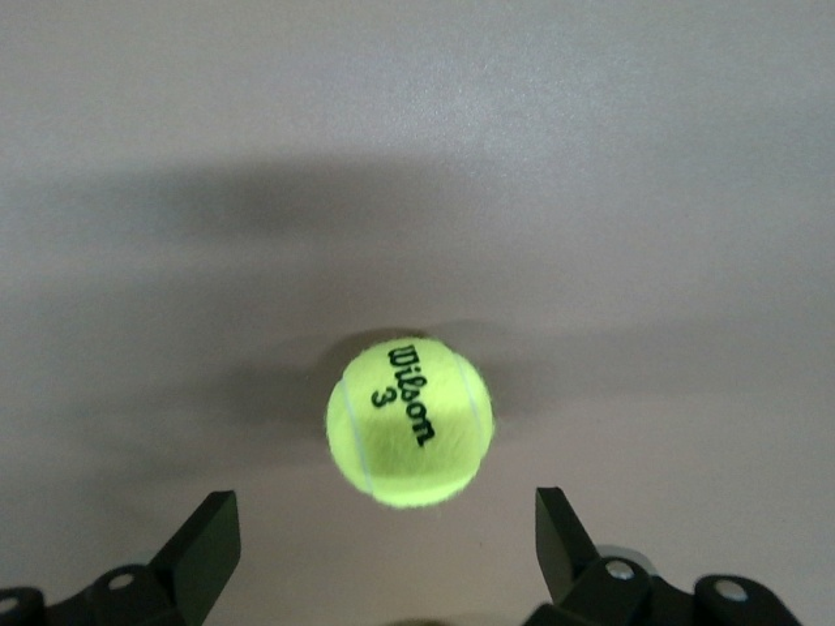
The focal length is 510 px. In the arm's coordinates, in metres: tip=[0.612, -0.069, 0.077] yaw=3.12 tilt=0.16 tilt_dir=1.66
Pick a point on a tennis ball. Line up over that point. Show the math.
Tennis ball: pixel (410, 411)
Going straight down, the gripper lands at: (389, 462)
Offset right in the image: about 0.008 m
Offset up in the image: about 0.018 m
Image right, in the arm's axes = (cos(yaw), sin(yaw)) = (cos(3.12), sin(3.12)) = (-1.000, 0.022)
Image up, in the arm's axes = (-sin(yaw), cos(yaw)) = (-0.022, -1.000)
Move = offset right * image right + offset up * image up = 0.008 * (-1.000, 0.022) + 0.018 * (-0.022, -1.000) = (-0.008, -0.018) m
Target = tip + move = (0.612, -0.069) + (-0.008, -0.018) = (0.604, -0.087) m
Distance to move = sqrt((-0.008)^2 + (-0.018)^2) = 0.01970 m
Lined up already (within 0.02 m)? 0.01970 < 0.02, so yes
